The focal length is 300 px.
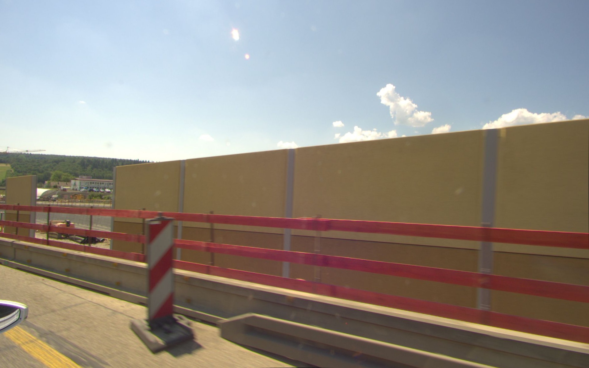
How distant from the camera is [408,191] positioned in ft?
23.6

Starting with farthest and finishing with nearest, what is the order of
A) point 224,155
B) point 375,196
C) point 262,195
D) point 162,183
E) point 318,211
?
point 162,183 > point 224,155 > point 262,195 > point 318,211 > point 375,196

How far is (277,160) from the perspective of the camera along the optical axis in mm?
9269

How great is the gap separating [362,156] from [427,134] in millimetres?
1632

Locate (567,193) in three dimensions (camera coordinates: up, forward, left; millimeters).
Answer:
(-68, 5658, -5130)

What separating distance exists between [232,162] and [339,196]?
408cm

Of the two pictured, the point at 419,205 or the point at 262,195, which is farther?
the point at 262,195

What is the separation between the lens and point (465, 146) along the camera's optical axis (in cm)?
657

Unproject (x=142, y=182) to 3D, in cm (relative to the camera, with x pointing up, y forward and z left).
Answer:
(29, 1307, 661)

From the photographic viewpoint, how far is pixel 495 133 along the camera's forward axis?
6.29 m

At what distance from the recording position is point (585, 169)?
5.55 metres

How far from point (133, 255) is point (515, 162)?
45.9 feet

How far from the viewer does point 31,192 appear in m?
19.8

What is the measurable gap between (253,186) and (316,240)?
2755 millimetres

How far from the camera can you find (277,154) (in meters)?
9.25

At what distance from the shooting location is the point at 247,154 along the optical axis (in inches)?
390

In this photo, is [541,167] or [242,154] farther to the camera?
[242,154]

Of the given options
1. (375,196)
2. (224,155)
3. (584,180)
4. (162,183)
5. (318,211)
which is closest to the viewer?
(584,180)

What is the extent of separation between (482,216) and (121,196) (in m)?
14.3

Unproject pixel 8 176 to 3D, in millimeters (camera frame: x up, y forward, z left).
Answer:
(914, 22372, 21304)

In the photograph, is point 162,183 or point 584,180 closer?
point 584,180

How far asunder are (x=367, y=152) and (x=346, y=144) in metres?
0.63

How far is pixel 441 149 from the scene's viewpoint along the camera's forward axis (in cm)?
682
